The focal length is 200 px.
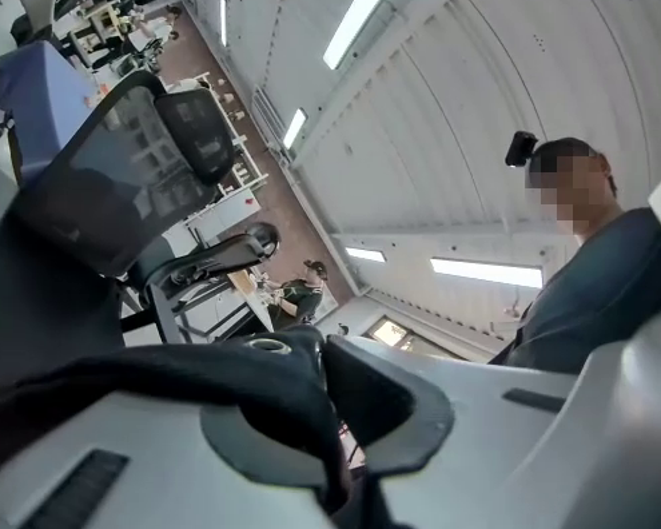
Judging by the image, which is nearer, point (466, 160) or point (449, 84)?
point (449, 84)

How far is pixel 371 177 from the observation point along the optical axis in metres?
2.844

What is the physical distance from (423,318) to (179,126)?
4.413 m

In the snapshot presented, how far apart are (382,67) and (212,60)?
487.6 cm

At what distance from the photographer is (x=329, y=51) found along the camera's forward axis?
4.494 feet

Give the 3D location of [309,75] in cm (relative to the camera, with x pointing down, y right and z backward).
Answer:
(-288.1, -30.2, -229.5)

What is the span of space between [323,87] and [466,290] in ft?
11.841

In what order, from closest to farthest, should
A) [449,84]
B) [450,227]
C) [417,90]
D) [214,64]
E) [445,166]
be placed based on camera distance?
[449,84], [417,90], [445,166], [450,227], [214,64]

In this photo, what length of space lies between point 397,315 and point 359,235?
6.638 ft

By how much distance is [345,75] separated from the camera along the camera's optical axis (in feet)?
5.814

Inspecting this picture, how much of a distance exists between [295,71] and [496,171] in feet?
10.900

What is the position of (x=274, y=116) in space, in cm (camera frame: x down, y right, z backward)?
(-328.2, -124.6, -369.1)

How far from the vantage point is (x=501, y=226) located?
160.5 cm

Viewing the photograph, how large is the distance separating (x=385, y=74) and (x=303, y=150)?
2437 mm

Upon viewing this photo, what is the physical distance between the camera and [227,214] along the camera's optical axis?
3877 millimetres

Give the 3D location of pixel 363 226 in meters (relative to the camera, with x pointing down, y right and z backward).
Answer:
(-0.755, 0.673, -3.965)

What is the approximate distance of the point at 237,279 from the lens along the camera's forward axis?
142.6 cm

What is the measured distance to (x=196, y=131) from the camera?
494mm

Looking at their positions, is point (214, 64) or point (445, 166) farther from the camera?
point (214, 64)

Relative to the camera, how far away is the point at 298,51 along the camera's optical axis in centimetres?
204.8

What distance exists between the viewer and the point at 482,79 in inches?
37.08

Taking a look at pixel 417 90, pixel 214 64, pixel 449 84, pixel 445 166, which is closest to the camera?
pixel 449 84

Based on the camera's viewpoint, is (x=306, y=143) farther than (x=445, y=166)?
Yes
